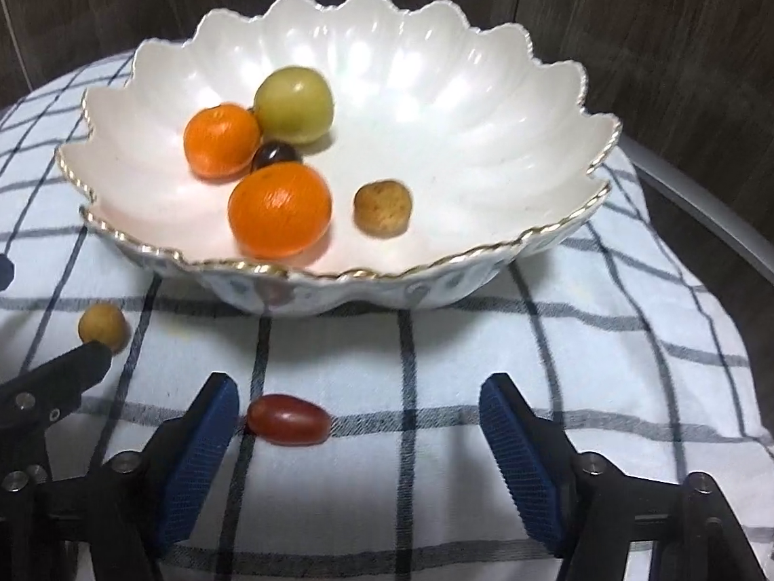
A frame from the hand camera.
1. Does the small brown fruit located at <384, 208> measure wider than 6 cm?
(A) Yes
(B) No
B
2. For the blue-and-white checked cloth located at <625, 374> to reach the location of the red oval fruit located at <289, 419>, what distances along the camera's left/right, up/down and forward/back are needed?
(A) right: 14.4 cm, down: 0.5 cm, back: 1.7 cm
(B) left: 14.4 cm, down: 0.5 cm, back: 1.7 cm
B
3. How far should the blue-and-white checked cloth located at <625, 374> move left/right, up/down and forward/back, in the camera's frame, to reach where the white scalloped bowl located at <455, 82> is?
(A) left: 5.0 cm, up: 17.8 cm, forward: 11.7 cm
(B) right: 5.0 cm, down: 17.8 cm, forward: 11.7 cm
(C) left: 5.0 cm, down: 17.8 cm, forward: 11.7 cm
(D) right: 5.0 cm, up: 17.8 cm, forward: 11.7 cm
A
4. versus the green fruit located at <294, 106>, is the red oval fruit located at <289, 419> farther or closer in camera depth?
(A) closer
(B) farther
A
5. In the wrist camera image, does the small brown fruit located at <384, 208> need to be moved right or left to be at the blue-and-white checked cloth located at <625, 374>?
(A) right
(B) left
A
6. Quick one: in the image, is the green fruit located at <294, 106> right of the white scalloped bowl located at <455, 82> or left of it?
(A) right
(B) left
B
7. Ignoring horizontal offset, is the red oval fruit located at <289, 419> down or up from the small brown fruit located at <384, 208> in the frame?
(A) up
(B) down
B
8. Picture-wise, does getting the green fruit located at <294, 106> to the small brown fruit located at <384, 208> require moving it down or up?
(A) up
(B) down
B
